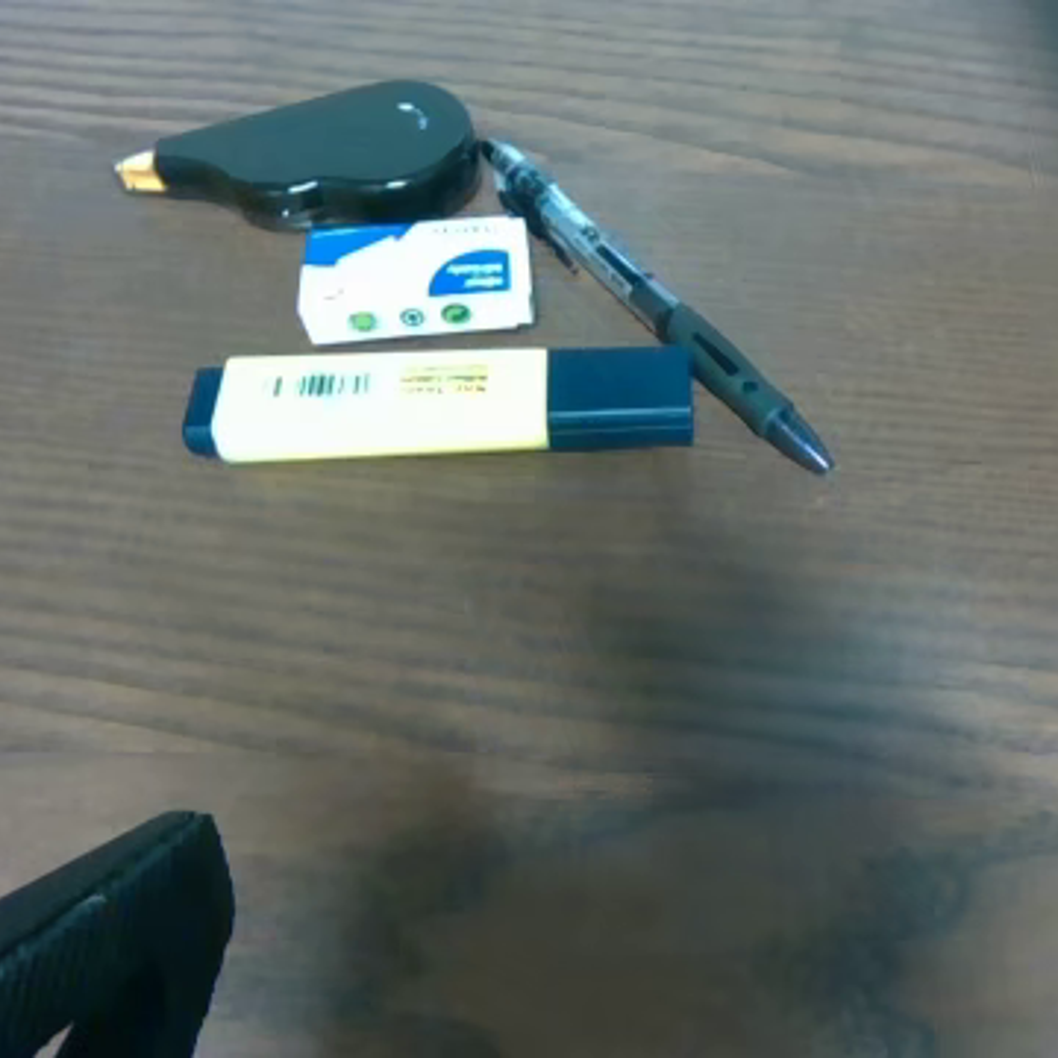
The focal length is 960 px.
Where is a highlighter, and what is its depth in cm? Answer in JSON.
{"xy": [336, 407], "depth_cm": 21.4}
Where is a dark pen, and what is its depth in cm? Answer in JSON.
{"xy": [539, 201], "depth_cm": 25.9}
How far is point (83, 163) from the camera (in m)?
0.28
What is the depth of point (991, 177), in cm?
28.2
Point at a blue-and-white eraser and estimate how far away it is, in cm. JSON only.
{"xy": [401, 280], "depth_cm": 23.3}
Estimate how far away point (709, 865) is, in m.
0.18
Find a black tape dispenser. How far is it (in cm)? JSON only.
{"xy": [354, 157], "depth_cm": 25.3}
